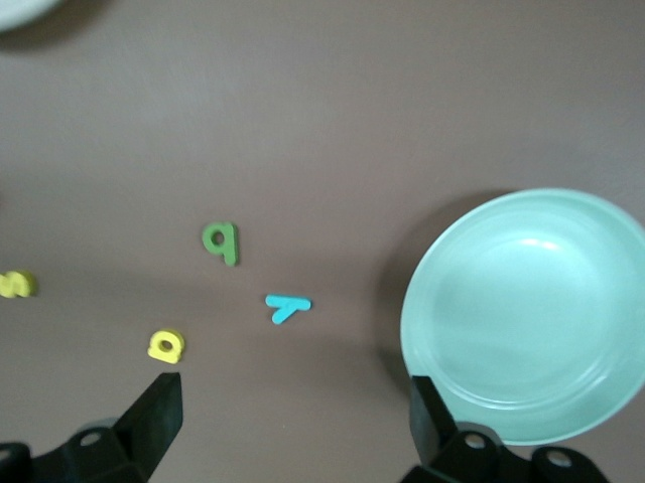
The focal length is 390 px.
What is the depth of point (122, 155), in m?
0.30
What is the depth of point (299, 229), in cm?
30.4
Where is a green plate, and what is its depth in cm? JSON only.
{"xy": [522, 317], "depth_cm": 30.8}
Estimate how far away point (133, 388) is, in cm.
32.4
